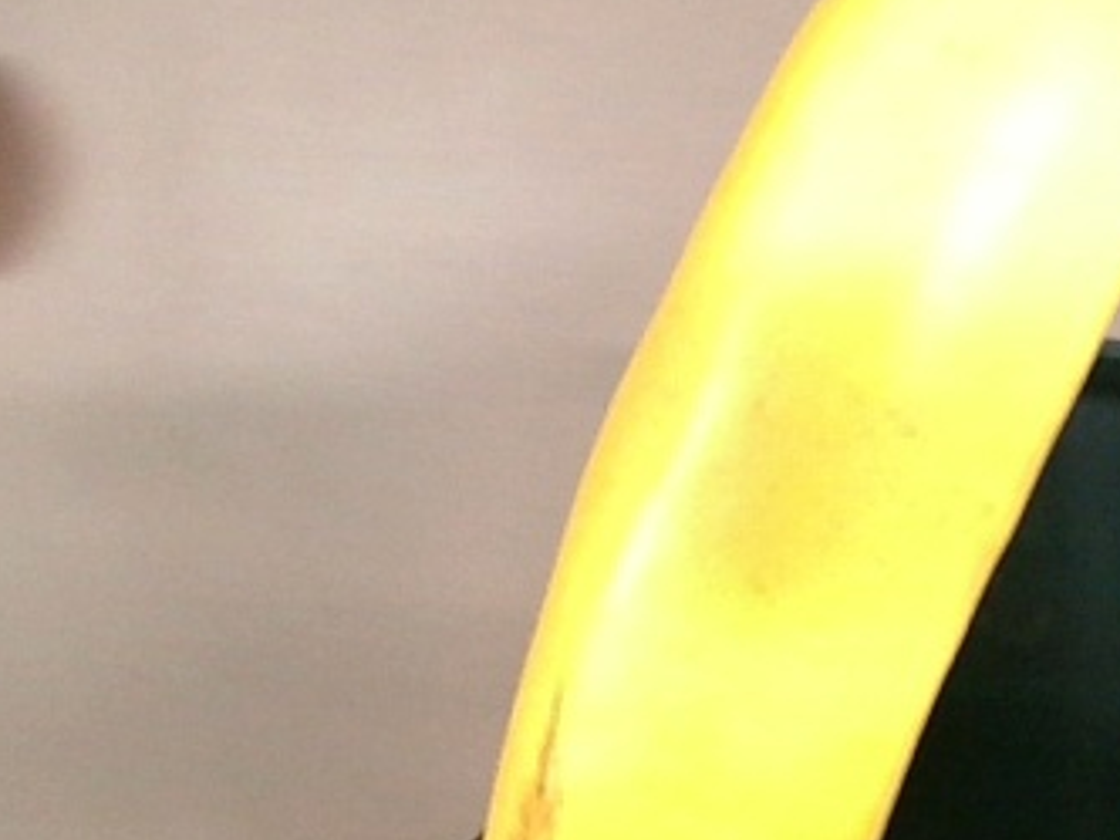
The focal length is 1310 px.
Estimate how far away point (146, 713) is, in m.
0.43
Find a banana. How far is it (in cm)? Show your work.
Location: (929, 217)
Edges: (595, 449), (989, 576)
Apparent size = sqrt((989 - 595)**2 + (576 - 449)**2) = 414 px
Actual size ~ 3.7 cm
Depth = focal length * actual size / apparent size = 1310 * 3.7 / 414 = 11.7 cm
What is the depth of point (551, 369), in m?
0.40
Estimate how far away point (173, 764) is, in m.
0.43
